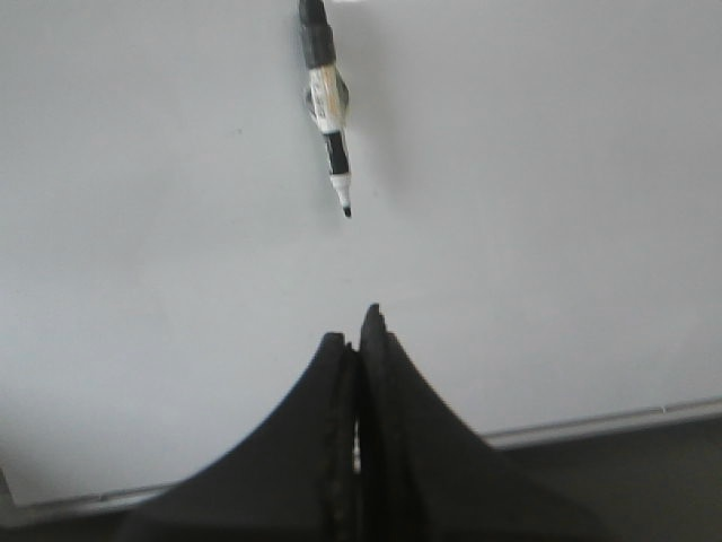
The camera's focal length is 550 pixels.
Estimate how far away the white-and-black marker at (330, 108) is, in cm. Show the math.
Actual size ≈ 2.4 cm
Edge pixels: (309, 110), (346, 107)
Apparent size = sqrt((346 - 309)^2 + (110 - 107)^2) = 37 px
Distance = focal length * actual size / apparent size = 550 * 2.4 / 37 = 35.7 cm
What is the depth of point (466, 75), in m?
0.378
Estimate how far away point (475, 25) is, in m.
0.366
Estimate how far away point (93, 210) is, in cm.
38.2
